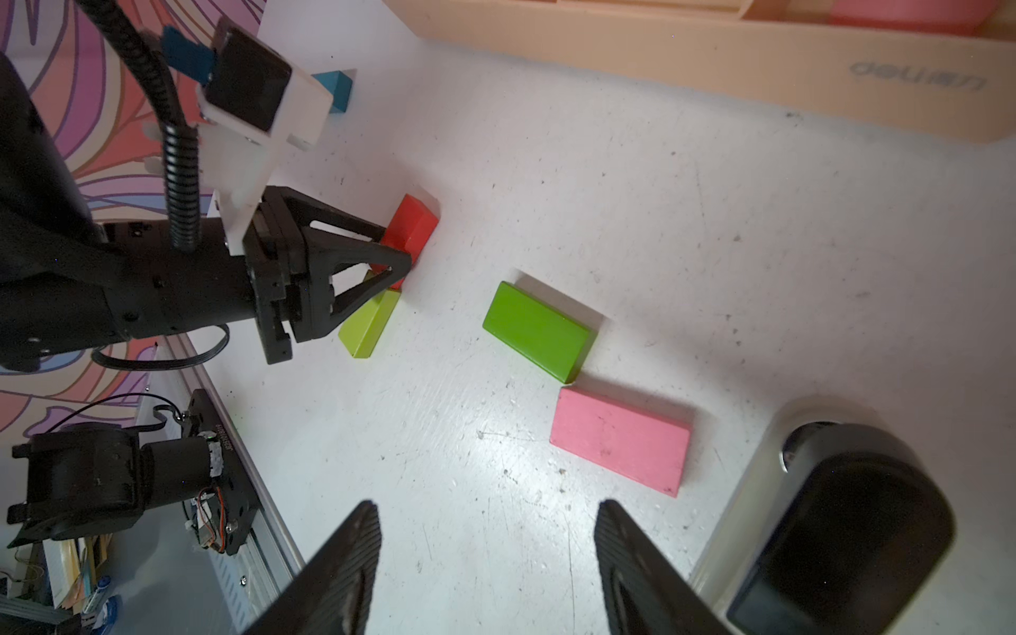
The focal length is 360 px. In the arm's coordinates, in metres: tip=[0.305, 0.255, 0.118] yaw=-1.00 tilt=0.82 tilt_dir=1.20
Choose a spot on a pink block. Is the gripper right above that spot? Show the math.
Pink block: pixel (620, 439)
Going straight down, the gripper lands at: (596, 458)
Gap right in the image: about 0.012 m
Gap up in the image: about 0.010 m
Image right, in the arm's axes = (cos(yaw), sin(yaw)) = (cos(-1.00), sin(-1.00)) = (0.540, -0.841)
Image up, in the arm's axes = (-sin(yaw), cos(yaw)) = (0.841, 0.540)
Move = gap right * image right + gap up * image up = 0.012 * (0.540, -0.841) + 0.010 * (0.841, 0.540) = (0.015, -0.005) m
Goal = tip + move = (0.305, 0.255) + (0.015, -0.005) = (0.320, 0.250) m
Length of the move = sqrt(0.015^2 + (-0.005)^2) = 0.016 m
Lined up (within 0.02 m)? 0.016 < 0.02, so yes
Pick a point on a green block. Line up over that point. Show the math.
Green block: pixel (535, 329)
Going straight down, the gripper lands at: (596, 458)
Gap right in the image: about -0.030 m
Gap up in the image: about 0.061 m
Image right, in the arm's axes = (cos(yaw), sin(yaw)) = (cos(-1.00), sin(-1.00)) = (0.540, -0.841)
Image up, in the arm's axes = (-sin(yaw), cos(yaw)) = (0.841, 0.540)
Move = gap right * image right + gap up * image up = -0.030 * (0.540, -0.841) + 0.061 * (0.841, 0.540) = (0.035, 0.058) m
Goal = tip + move = (0.305, 0.255) + (0.035, 0.058) = (0.340, 0.313) m
Length of the move = sqrt(0.035^2 + 0.058^2) = 0.068 m
Lined up before moving (within 0.02 m)? 0.068 >= 0.02, so no
